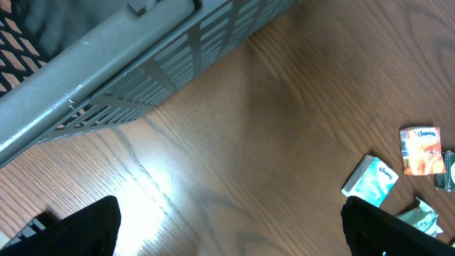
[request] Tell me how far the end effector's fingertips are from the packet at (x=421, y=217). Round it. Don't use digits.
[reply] forty-one centimetres
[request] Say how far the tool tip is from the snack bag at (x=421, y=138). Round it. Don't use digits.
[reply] thirty-nine centimetres
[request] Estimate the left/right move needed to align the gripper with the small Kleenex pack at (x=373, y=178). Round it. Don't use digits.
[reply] right twenty-two centimetres
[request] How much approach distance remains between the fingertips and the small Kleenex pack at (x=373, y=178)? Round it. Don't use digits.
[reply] twenty-one centimetres
